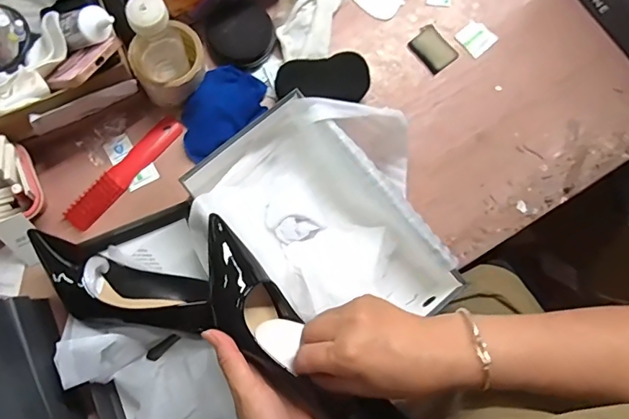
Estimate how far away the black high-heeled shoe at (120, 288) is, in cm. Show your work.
Opposite edges: (44, 270), (213, 321)
True span across the line of sight ≈ 21.1 cm
Apparent span = √((213 - 44)² + (321 - 270)²) = 177 px
Focal length ≈ 470 px
Distance from the camera = focal length × true span / apparent span = 470 × 21.1 / 177 = 56.0 cm
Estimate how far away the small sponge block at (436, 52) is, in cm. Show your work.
Opposite edges: (420, 28), (451, 63)
True span across the line of sight ≈ 6.6 cm
Apparent span = √((451 - 420)² + (63 - 28)²) = 47 px
Distance from the camera = focal length × true span / apparent span = 470 × 6.6 / 47 = 66.0 cm
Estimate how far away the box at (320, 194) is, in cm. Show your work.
Opposite edges: (197, 253), (452, 255)
True span across the line of sight ≈ 30.6 cm
Apparent span = √((452 - 197)² + (255 - 253)²) = 255 px
Distance from the camera = focal length × true span / apparent span = 470 × 30.6 / 255 = 56.4 cm
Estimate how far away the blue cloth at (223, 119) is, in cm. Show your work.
Opposite edges: (184, 150), (267, 86)
True span across the line of sight ≈ 13.8 cm
Apparent span = √((267 - 184)² + (150 - 86)²) = 105 px
Distance from the camera = focal length × true span / apparent span = 470 × 13.8 / 105 = 61.8 cm
